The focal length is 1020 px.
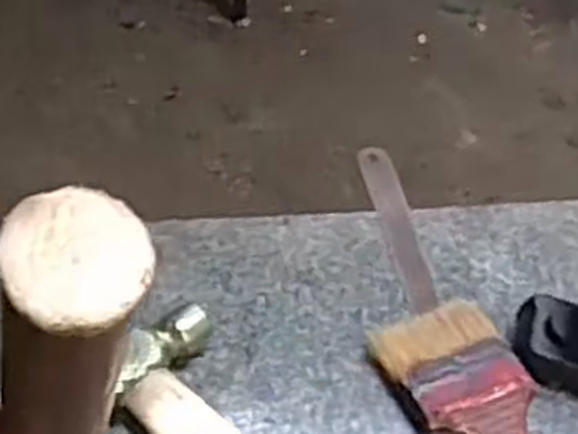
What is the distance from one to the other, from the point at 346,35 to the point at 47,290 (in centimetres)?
204.0

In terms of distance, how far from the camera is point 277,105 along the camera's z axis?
203.7 cm

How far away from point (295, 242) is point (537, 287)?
0.144m

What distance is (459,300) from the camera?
24.35 inches

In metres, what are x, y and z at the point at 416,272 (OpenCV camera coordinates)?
(0.074, 0.033, 0.631)

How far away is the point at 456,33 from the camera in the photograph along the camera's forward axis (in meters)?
2.250

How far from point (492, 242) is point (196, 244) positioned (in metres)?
0.183

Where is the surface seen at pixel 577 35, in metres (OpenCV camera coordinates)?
(0.589, -0.378, 2.245)

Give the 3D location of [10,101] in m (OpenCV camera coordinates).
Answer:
(-0.559, -0.233, 2.003)

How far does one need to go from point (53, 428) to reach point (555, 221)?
0.461 metres

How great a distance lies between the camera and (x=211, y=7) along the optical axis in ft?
7.510

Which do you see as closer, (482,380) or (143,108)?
(482,380)

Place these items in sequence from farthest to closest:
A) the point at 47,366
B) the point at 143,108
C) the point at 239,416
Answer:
1. the point at 143,108
2. the point at 239,416
3. the point at 47,366

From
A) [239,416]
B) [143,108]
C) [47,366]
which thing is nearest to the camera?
[47,366]

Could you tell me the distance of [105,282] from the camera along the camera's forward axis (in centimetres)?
22.4

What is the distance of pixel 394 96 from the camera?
2.133 meters

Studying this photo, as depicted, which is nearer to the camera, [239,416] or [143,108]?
[239,416]

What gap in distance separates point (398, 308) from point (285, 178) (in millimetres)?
1425

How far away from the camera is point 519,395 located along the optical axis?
0.580 metres

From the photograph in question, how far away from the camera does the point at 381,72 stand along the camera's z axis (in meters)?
2.160

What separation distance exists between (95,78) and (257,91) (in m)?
0.333

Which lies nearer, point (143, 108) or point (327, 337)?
point (327, 337)

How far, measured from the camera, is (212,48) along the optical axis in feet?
7.099
